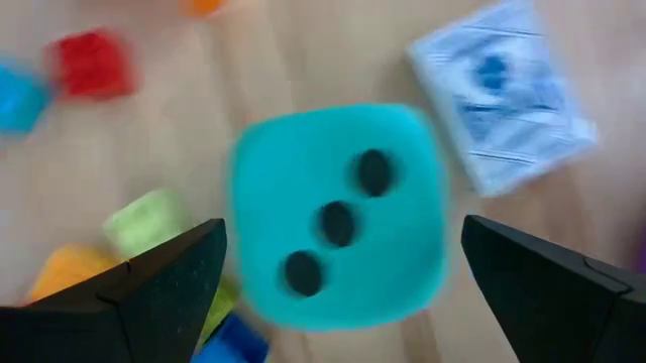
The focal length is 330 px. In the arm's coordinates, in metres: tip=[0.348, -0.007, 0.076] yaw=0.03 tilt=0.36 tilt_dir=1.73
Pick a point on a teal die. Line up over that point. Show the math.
Teal die: at (339, 183)
Going straight down, the gripper lands at: (352, 232)
Gap right in the image ≈ -0.004 m
Gap up in the image ≈ 0.017 m
Image right, in the arm's axes = (cos(yaw), sin(yaw)) = (cos(0.03), sin(0.03)) = (1.000, 0.030)
Image up, in the arm's axes = (-sin(yaw), cos(yaw)) = (-0.030, 1.000)
Move = gap right * image right + gap up * image up = -0.004 * (1.000, 0.030) + 0.017 * (-0.030, 1.000) = (-0.005, 0.017) m
Target = tip + move = (0.348, -0.007) + (-0.005, 0.017) = (0.343, 0.010) m
Length of the move = sqrt((-0.005)^2 + 0.017^2) = 0.018 m
Lined up to begin with (within 0.02 m)? 0.018 < 0.02, so yes
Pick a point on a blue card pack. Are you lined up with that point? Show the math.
Blue card pack: at (495, 84)
Going straight down, the gripper lands at: (352, 232)
Gap right in the image ≈ 0.079 m
Gap up in the image ≈ 0.071 m
Image right, in the arm's axes = (cos(yaw), sin(yaw)) = (cos(0.03), sin(0.03)) = (1.000, 0.030)
Image up, in the arm's axes = (-sin(yaw), cos(yaw)) = (-0.030, 1.000)
Move = gap right * image right + gap up * image up = 0.079 * (1.000, 0.030) + 0.071 * (-0.030, 1.000) = (0.077, 0.073) m
Target = tip + move = (0.348, -0.007) + (0.077, 0.073) = (0.425, 0.066) m
Length of the move = sqrt(0.077^2 + 0.073^2) = 0.106 m
Lined up (within 0.02 m)? 0.106 >= 0.02, so no
